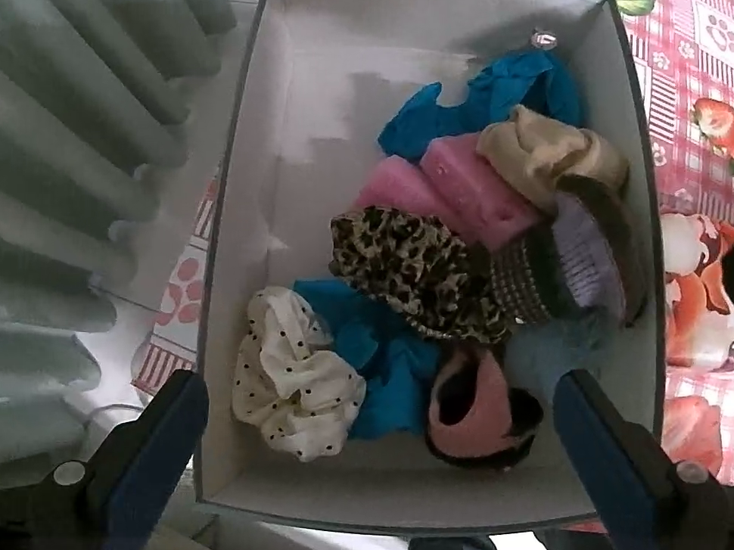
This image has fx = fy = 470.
- camera proximity the white lacy cloth at column 296, row 389 vs the box: the white lacy cloth
- the white lacy cloth at column 296, row 389 physical width: 6.5 centimeters
